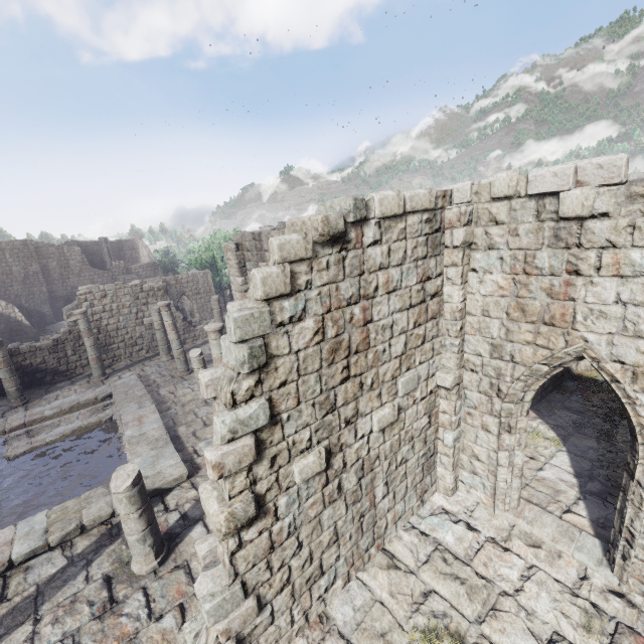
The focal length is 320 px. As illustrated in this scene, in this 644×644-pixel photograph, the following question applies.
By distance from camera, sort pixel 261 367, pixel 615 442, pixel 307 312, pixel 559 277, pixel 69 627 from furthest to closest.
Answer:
pixel 615 442 > pixel 69 627 > pixel 559 277 > pixel 307 312 > pixel 261 367

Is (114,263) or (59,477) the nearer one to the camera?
(59,477)

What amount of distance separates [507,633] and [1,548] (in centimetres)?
1047

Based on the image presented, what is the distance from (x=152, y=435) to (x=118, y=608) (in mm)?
5717

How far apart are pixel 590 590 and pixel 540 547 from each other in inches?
33.2

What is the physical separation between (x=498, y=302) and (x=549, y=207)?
171 centimetres

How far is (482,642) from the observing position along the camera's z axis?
5.06 m

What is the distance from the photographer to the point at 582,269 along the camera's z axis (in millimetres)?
4852

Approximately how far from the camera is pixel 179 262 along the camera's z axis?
7488 centimetres

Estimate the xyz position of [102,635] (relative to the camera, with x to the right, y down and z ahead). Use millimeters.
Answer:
(-3926, 5597, 5750)

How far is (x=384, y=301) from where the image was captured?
18.0 ft

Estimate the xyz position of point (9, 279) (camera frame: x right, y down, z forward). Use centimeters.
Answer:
(-3854, -528, 3972)

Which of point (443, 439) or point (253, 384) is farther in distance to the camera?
point (443, 439)

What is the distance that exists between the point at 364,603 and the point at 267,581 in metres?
2.15

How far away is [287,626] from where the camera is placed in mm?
5250

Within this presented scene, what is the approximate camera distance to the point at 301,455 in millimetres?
4973

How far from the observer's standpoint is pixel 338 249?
4.77m

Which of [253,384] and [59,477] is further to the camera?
[59,477]

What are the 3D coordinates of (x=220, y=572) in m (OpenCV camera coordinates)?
(-1.42, 3.50, 4.51)

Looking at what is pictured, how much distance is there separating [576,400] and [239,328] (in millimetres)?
12319

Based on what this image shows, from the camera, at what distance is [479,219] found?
19.4 ft

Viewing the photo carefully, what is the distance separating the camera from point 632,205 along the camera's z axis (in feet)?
14.0

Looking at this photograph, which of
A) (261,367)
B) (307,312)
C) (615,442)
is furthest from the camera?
(615,442)
